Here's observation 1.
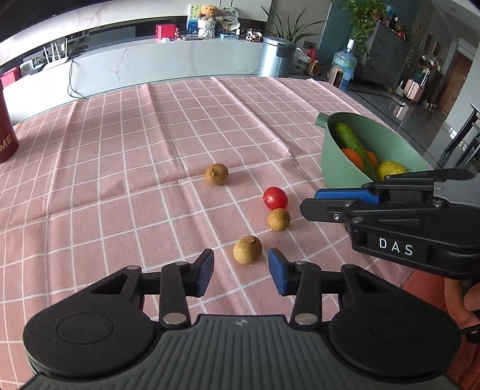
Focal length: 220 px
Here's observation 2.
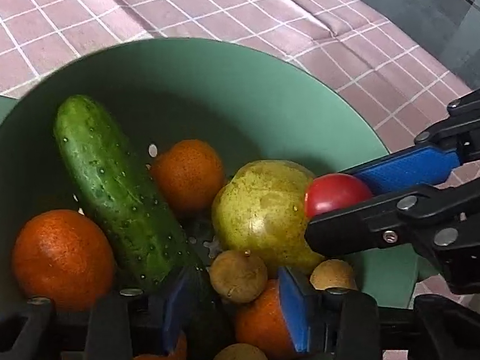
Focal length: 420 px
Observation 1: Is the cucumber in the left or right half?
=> Right
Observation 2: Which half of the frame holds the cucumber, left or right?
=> Left
